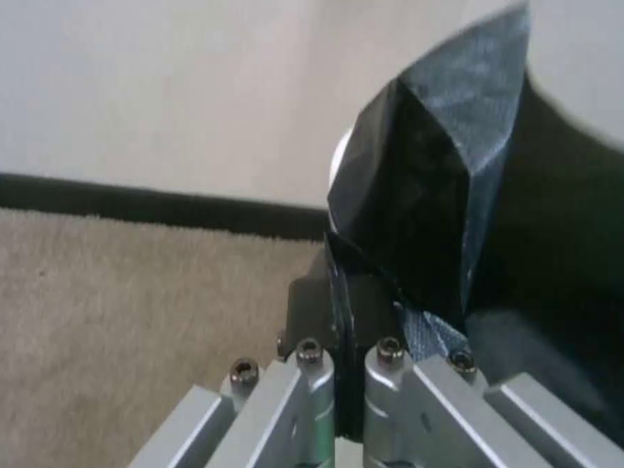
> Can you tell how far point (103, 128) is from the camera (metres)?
0.51m
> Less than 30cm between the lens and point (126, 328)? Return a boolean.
false
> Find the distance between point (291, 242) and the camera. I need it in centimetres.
62cm
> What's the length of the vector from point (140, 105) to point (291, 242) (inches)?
12in
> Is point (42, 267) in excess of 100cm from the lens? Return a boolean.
false
